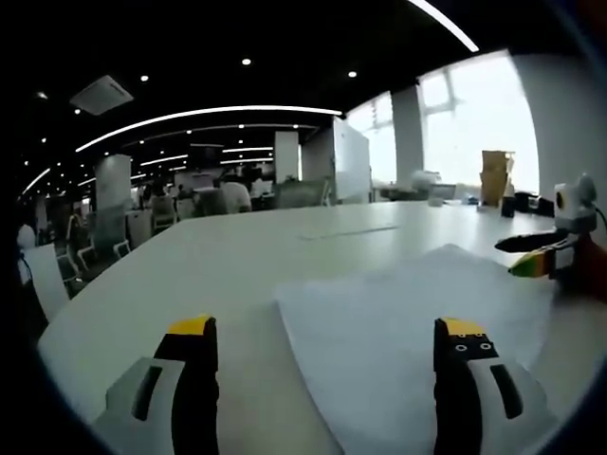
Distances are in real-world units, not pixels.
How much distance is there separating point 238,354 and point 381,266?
21.8 centimetres

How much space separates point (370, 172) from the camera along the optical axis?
2.079 metres

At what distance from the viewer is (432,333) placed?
126mm

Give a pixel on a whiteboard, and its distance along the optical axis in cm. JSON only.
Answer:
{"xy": [351, 161], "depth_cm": 155.2}

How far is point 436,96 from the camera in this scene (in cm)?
207.1

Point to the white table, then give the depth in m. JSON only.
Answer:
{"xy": [228, 265], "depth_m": 0.288}

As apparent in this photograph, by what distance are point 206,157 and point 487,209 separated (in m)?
3.218

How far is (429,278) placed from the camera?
22.1 cm

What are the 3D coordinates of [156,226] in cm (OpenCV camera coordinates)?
(-273.2, -3.5, 245.1)

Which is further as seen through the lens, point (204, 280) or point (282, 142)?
point (282, 142)

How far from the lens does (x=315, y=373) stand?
0.102 metres

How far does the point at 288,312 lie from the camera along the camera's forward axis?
6.73 inches

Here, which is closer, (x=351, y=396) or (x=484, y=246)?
(x=351, y=396)

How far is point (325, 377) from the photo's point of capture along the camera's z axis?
0.322 ft

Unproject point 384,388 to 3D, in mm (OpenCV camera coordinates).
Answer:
(36, 92, 84)

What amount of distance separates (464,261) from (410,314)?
0.178 meters

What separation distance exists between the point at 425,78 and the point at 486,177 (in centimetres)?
220.2

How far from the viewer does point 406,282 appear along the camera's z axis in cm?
21.6

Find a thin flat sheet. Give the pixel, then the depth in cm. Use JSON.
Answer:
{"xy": [346, 230], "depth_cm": 49.4}

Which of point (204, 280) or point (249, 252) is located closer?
point (204, 280)
